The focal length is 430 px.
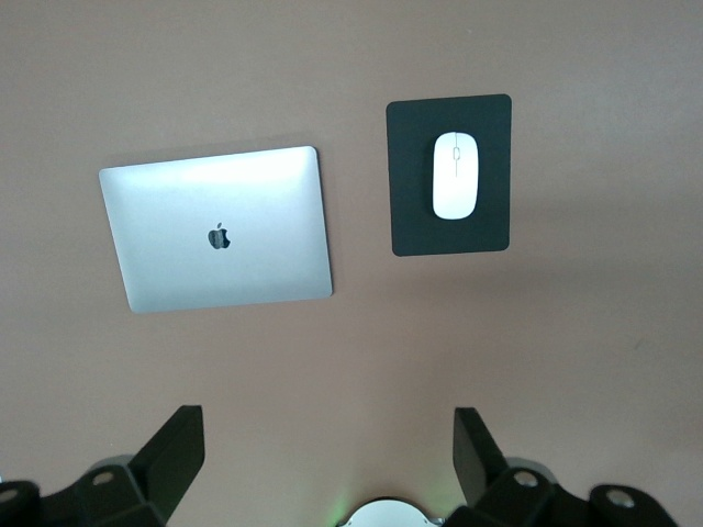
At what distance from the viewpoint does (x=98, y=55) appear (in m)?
0.555

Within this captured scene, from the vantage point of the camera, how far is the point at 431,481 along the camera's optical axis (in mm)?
694

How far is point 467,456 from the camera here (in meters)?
0.133

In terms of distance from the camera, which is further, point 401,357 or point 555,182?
point 401,357

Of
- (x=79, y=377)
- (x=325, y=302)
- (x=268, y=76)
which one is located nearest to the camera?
(x=268, y=76)

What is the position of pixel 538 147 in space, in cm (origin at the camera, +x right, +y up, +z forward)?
(24.6, 16.2, 56.8)

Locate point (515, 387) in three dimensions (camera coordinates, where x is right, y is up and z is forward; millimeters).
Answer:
(247, -182, 651)

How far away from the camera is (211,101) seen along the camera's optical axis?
0.565m

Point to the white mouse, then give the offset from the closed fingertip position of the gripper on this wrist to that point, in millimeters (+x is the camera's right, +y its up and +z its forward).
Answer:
(456, 175), offset (142, 184, 390)

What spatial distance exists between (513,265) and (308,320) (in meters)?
0.308

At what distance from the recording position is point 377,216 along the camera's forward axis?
1.952ft

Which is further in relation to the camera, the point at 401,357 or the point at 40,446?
the point at 40,446

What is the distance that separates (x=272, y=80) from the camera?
556 millimetres

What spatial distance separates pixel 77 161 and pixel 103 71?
0.128m

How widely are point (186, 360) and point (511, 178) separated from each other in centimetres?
54.8

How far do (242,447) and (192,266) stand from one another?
1.010ft

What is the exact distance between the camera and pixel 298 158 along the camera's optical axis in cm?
56.9

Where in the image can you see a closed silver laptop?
(216, 230)

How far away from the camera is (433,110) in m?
0.559
